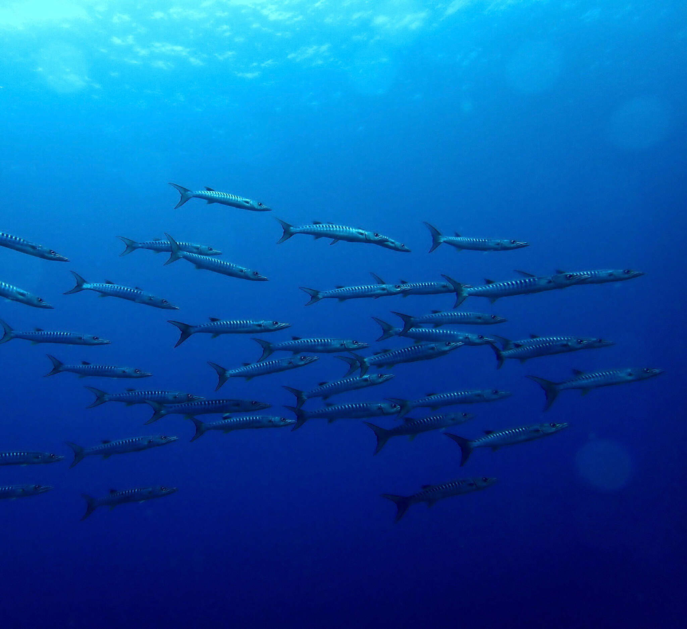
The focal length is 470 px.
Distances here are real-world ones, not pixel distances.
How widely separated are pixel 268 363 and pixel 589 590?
529 inches

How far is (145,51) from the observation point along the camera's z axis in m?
21.5

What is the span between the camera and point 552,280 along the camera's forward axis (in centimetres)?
704

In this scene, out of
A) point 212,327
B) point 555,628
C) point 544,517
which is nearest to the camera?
point 212,327

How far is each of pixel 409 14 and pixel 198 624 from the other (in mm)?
25086

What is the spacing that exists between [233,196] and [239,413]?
3.90m

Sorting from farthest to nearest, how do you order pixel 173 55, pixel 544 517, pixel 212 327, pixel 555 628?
pixel 173 55 → pixel 544 517 → pixel 555 628 → pixel 212 327

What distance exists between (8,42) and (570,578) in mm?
30226

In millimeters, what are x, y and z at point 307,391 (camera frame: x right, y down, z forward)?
(-634, 1340, 8133)

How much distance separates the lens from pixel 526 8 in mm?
21422

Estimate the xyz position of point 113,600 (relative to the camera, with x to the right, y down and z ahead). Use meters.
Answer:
(-7.83, 9.71, 15.88)

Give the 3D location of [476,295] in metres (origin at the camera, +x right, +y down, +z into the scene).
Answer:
(2.24, -0.32, 7.85)

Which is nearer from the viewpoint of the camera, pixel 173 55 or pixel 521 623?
pixel 521 623

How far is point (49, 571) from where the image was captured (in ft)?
55.7

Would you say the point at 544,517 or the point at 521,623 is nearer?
the point at 521,623

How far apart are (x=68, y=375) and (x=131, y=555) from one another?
55.8ft

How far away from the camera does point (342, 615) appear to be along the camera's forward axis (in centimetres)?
1465

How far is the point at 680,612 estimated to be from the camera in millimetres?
13938

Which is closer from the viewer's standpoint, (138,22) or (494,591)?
(494,591)

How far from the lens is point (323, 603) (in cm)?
1508

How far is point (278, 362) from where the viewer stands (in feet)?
25.7

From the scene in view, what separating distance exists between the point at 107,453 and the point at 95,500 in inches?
49.9

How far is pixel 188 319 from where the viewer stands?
140 ft
